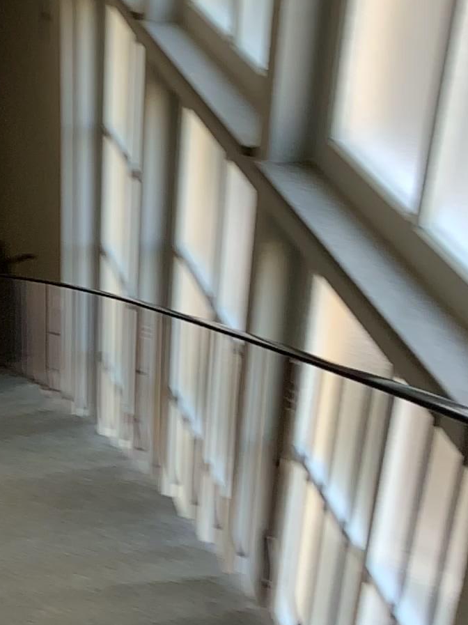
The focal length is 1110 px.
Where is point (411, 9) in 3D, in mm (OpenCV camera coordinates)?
(532, -903, 3275)

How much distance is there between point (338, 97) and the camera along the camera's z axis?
144 inches

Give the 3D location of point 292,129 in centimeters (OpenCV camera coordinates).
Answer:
(19, -61, 367)

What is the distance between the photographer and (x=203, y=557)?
12.8 ft

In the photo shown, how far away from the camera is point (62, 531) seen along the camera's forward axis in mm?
4153

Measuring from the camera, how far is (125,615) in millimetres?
3309

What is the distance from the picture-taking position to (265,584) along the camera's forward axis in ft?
12.0

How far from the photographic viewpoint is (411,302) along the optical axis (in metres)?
3.01

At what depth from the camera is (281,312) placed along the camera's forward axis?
12.8 ft

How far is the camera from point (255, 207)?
4044 millimetres

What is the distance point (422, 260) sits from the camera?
3.18 meters
